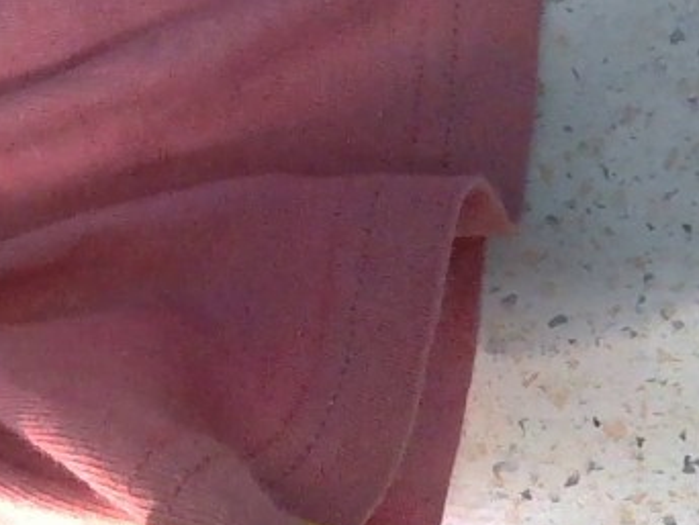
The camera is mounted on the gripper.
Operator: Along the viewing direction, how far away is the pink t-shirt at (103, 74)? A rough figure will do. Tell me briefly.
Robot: The pink t-shirt at (103, 74) sits 16 centimeters from the camera.
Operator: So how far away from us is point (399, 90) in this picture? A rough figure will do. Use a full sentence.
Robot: In this image, the depth of point (399, 90) is roughly 15 centimeters.
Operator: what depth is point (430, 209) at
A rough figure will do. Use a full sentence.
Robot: From the look of it, point (430, 209) is 15 centimeters from the camera.
